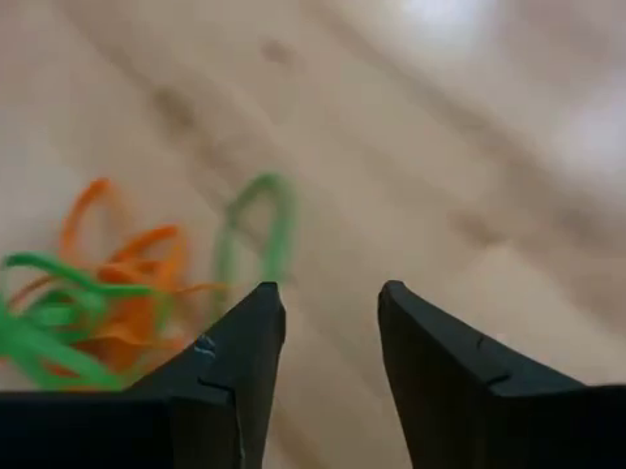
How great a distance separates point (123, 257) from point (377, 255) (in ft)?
0.368

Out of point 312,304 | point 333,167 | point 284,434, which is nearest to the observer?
point 284,434

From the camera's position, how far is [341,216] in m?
0.198

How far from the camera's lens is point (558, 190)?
0.206 meters

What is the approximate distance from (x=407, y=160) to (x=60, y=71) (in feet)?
0.644

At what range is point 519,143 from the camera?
217 mm

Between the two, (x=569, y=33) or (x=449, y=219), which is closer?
(x=449, y=219)

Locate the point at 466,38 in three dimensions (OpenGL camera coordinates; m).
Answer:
(0.088, 0.113, -0.245)

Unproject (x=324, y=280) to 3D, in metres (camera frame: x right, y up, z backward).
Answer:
(0.005, -0.020, -0.186)

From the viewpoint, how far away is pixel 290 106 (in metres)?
0.223

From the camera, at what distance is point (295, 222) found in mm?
196

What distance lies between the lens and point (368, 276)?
187 mm

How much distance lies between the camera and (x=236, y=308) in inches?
3.41

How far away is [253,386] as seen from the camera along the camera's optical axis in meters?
0.068

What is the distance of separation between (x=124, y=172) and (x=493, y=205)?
17.8 cm

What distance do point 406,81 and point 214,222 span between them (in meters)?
0.128

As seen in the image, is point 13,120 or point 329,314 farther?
point 13,120

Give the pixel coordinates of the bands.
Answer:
(91, 306)
